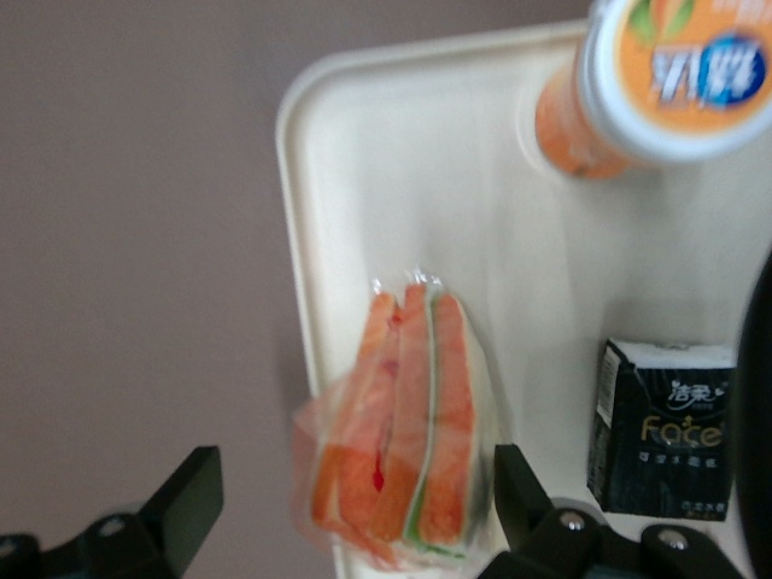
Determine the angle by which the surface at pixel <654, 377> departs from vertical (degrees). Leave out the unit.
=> 82
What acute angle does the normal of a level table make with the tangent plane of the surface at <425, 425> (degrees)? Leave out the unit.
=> 32
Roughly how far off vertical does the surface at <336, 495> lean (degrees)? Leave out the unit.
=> 40
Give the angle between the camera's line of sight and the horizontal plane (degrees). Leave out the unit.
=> 80
